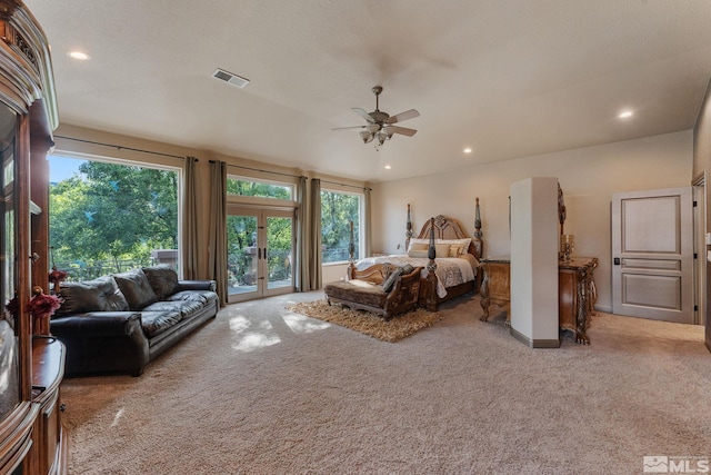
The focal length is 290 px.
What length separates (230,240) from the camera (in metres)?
5.95

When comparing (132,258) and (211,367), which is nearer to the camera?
(211,367)

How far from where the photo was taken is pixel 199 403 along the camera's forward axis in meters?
2.39

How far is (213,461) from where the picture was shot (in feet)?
5.82

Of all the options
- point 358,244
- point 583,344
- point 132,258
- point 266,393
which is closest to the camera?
point 266,393

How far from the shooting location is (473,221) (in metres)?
6.91

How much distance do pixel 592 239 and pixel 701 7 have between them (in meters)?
3.64

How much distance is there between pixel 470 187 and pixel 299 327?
5.13 meters

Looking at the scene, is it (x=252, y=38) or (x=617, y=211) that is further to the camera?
(x=617, y=211)

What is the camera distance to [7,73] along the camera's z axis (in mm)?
1005

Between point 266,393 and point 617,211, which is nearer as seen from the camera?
point 266,393

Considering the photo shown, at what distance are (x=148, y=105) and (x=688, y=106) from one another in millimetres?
7396

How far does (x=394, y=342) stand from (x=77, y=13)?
4.52 meters

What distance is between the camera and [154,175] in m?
5.02

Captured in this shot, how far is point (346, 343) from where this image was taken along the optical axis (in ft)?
12.1

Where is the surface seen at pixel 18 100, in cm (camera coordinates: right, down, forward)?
(-128, -52, 110)

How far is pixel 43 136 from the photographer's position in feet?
6.00

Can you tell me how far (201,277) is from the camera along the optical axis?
17.6 feet

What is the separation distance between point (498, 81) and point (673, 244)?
374cm

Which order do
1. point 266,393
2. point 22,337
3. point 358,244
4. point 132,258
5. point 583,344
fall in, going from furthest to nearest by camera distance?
point 358,244 → point 132,258 → point 583,344 → point 266,393 → point 22,337

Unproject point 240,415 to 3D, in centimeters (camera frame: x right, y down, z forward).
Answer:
(-88, 136, 222)

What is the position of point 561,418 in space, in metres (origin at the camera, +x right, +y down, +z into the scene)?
(1.52, 1.34, 2.14)

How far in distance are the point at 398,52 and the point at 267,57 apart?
1.46 meters
